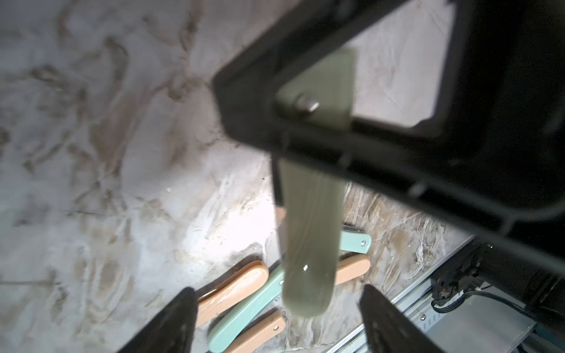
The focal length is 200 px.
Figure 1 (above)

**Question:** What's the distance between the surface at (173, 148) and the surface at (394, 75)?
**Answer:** 19.1 centimeters

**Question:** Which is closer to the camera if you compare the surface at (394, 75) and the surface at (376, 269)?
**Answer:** the surface at (394, 75)

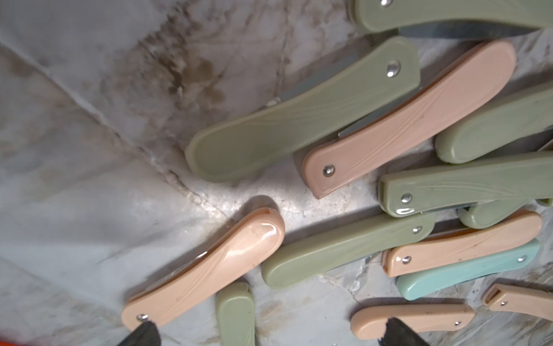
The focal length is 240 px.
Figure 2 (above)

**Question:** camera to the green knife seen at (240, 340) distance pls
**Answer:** 13.8 centimeters

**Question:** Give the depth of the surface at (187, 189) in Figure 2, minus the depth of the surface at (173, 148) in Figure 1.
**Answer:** -2.4 centimeters

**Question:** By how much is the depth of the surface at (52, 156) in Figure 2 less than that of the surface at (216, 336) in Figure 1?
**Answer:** 8.3 centimeters

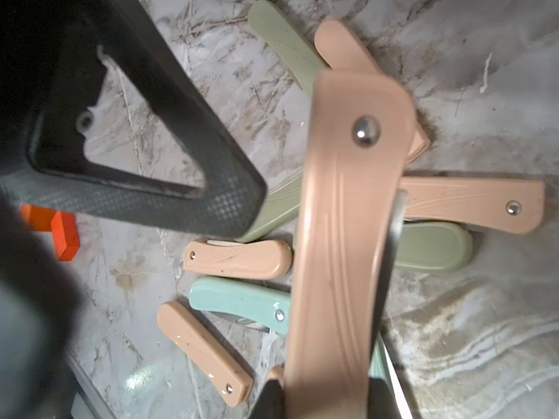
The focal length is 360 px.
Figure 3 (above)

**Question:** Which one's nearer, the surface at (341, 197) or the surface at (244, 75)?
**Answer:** the surface at (341, 197)

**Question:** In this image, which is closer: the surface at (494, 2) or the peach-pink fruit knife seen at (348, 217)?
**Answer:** the peach-pink fruit knife seen at (348, 217)

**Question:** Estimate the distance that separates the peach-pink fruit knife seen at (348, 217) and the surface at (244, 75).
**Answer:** 22.2 centimeters

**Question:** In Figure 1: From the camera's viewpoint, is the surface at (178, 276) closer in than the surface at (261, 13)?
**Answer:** no

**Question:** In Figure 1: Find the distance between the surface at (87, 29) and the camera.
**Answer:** 10.4 centimeters

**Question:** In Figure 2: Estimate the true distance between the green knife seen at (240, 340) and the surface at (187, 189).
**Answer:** 9.5 centimeters

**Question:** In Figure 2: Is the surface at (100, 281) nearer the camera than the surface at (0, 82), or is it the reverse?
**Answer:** the surface at (0, 82)

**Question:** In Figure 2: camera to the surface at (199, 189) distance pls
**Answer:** 10.9 centimeters

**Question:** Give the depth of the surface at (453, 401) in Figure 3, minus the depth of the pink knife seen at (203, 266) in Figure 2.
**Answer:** 4.3 centimeters

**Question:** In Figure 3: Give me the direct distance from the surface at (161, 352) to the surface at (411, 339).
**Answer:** 20.6 centimeters

